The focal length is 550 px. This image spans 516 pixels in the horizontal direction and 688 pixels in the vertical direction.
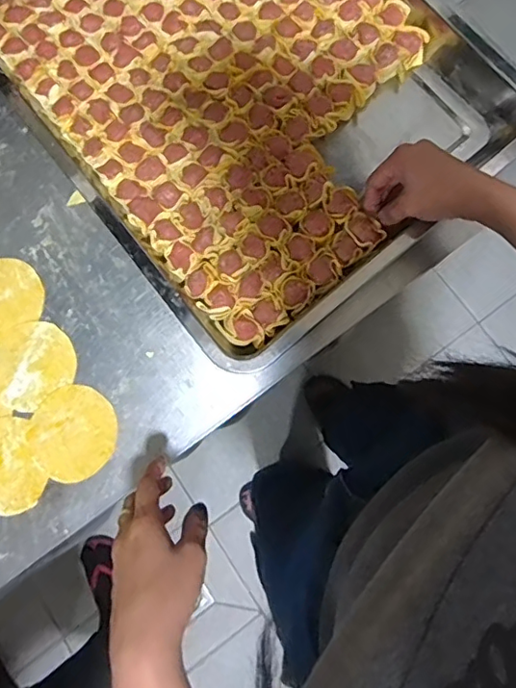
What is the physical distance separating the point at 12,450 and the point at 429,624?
0.428m

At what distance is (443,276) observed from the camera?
1.324 metres

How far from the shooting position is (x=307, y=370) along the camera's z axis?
133.8 centimetres

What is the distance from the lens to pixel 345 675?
23.5 centimetres

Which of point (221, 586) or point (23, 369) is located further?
point (221, 586)

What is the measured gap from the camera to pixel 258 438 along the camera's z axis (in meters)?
1.324

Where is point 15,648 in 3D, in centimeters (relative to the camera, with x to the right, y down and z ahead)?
(-52.6, 64.3, 130.6)

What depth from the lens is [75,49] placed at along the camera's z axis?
0.511 metres

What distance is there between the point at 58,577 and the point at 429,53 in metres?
1.324

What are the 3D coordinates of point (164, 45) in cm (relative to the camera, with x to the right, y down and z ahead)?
(-9.6, -30.4, 51.2)

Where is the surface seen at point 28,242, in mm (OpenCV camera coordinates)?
(-233, -104, 541)

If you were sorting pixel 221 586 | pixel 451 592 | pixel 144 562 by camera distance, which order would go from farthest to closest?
pixel 221 586 > pixel 144 562 > pixel 451 592

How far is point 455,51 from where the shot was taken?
51.5 cm

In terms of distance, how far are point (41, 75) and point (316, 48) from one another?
0.914 feet

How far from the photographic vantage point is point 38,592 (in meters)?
1.324

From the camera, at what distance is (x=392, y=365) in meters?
1.354

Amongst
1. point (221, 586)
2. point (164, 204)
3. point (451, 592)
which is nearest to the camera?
point (451, 592)

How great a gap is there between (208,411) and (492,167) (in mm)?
352

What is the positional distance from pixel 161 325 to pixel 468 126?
0.368 metres

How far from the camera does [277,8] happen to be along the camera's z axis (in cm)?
51.2

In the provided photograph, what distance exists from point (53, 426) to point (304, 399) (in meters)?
0.859

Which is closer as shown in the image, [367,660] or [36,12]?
[367,660]
